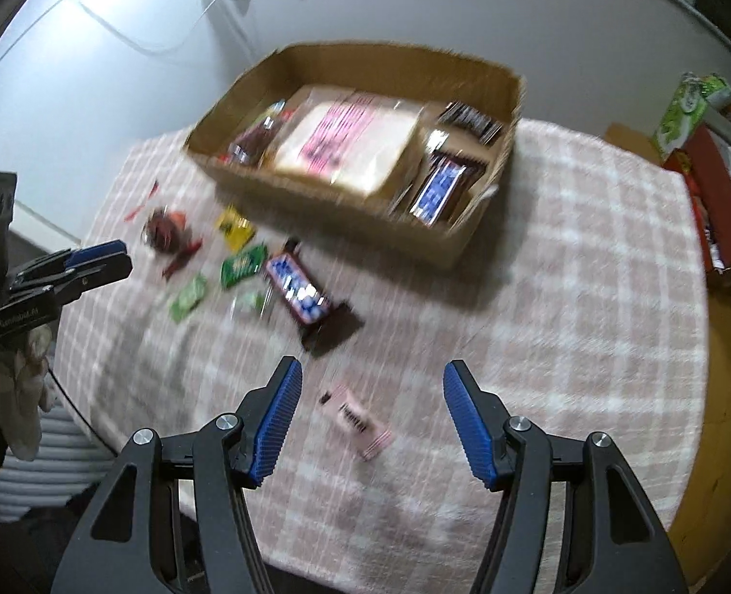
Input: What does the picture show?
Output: A robot gripper is over a cloth-covered table with small wrapped snacks, an open cardboard box of packaged food, and another gripper at the left.
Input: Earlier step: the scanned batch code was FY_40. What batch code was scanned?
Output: The scanned batch code was FY_40.
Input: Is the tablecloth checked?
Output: Yes, the tablecloth has a checked pattern.
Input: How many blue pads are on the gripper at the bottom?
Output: Two blue pads.
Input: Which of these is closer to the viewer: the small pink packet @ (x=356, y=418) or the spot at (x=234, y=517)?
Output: spot at (x=234, y=517)
